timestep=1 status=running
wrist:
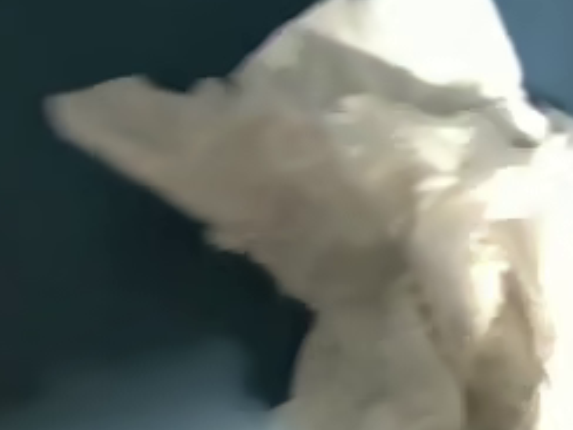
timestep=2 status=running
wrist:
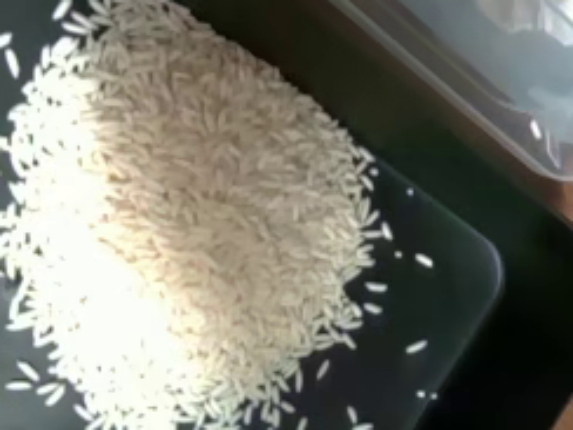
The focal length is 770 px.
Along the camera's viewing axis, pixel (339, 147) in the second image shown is 9 inches out.
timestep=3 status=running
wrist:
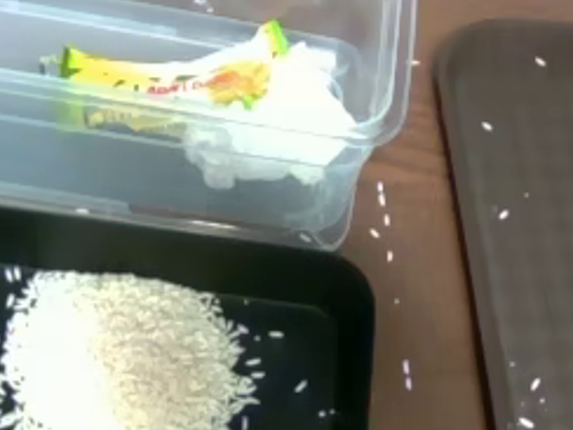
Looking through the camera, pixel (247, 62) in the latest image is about 17 inches away.
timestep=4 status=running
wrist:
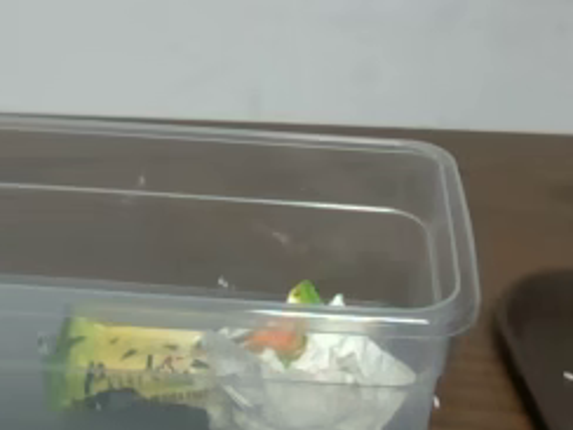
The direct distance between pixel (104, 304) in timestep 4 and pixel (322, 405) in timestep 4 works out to 3 inches.
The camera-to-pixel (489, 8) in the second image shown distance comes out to 8 inches.
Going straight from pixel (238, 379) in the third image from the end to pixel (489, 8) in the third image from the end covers 5 inches.
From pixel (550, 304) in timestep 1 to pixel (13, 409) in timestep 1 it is 3 inches.
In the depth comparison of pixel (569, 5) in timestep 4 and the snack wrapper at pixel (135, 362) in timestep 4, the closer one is the snack wrapper at pixel (135, 362) in timestep 4.
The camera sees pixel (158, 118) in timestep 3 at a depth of 12 inches.
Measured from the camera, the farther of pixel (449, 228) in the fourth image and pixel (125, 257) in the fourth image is pixel (125, 257) in the fourth image.
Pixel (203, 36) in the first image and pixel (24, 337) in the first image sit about 2 inches from each other.
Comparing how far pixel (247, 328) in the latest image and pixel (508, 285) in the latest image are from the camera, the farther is pixel (508, 285) in the latest image.
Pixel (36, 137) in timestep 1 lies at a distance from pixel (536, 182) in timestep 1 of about 3 inches.
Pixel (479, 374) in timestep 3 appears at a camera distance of 14 inches.
